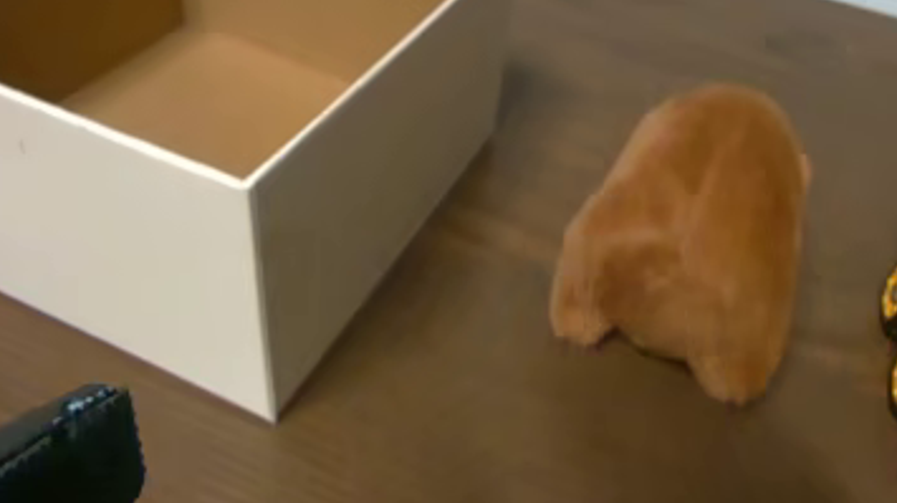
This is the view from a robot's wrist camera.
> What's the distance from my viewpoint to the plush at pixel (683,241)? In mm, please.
258 mm
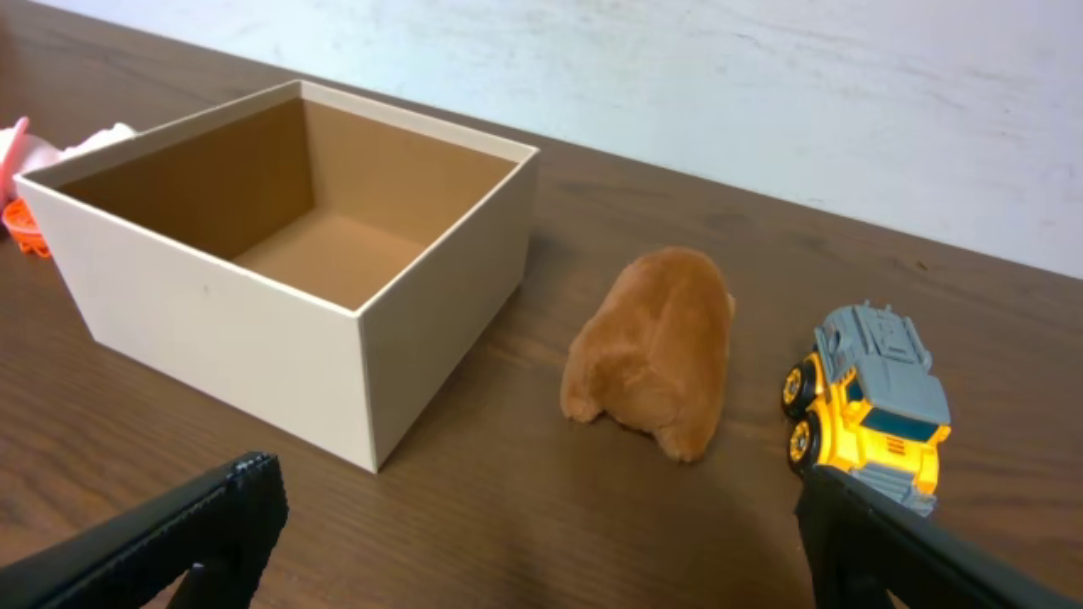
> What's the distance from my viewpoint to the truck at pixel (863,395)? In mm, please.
255 mm
